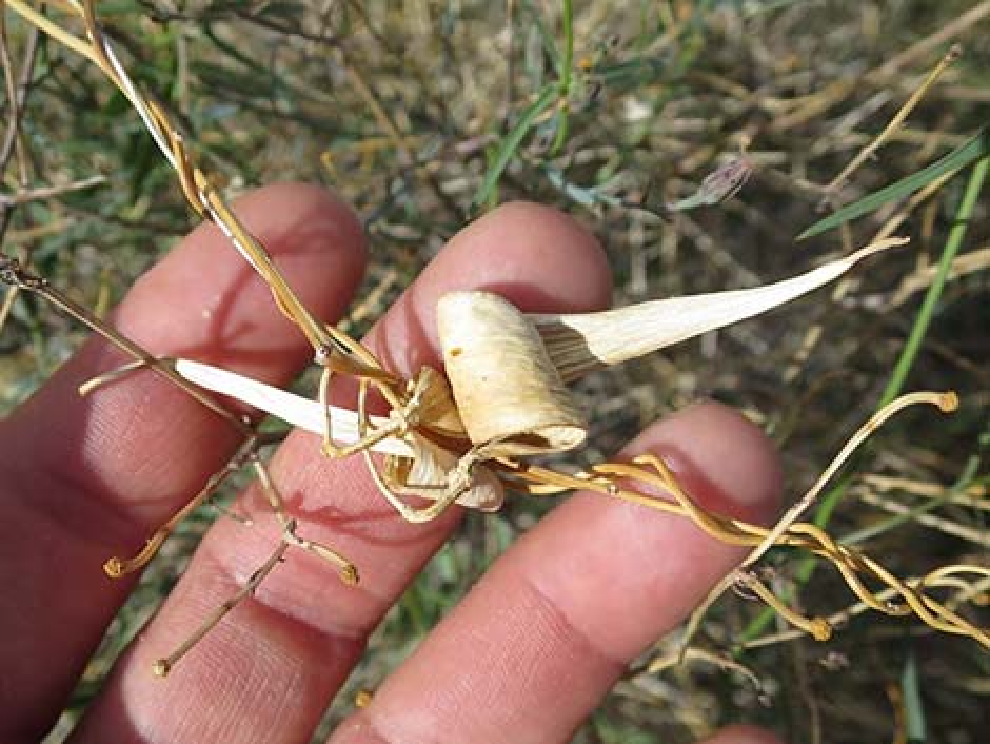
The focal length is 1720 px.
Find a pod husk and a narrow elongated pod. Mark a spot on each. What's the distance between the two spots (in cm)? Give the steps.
Pod husk: at (504, 378), depth ≈ 17.5 cm
Narrow elongated pod: at (675, 319), depth ≈ 17.7 cm
Difference in the image plane ≈ 1.9 cm
Depth difference = 17.7 - 17.5 = 0.2 cm
Distance = √(difference in the image plane² + depth difference²) = √(1.9² + 0.2²) = 1.9 cm
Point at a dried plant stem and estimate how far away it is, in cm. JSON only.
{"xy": [814, 494], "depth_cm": 17.3}
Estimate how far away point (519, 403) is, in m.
0.173
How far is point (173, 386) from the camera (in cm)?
19.6
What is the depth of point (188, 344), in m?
0.196
